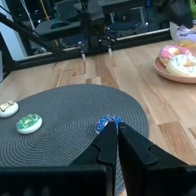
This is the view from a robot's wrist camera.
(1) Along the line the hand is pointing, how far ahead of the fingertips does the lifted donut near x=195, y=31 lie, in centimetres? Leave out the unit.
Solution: 31.9
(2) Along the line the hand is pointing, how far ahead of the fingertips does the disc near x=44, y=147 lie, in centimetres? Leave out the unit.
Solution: 16.7
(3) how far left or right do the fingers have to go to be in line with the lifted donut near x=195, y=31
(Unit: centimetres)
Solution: right: 19.6
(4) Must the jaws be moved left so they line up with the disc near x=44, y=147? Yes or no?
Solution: yes
